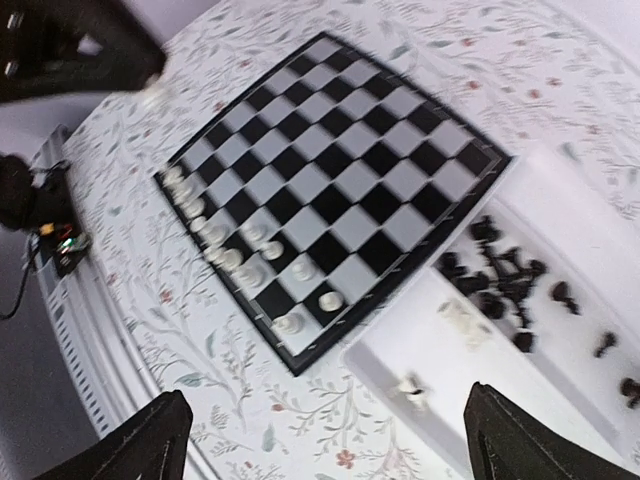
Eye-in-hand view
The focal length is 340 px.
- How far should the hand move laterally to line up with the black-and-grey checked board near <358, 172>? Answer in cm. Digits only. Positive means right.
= +3.4
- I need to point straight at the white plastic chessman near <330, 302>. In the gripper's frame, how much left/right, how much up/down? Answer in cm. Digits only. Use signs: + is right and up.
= (+0.7, -7.9)
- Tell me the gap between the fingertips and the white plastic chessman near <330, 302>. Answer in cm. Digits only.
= 18.5
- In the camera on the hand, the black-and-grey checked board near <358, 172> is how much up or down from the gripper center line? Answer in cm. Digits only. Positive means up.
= +1.0
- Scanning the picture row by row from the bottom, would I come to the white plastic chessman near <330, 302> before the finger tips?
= no
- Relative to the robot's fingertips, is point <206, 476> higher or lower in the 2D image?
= lower
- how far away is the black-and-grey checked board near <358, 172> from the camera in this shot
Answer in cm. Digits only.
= 30.9
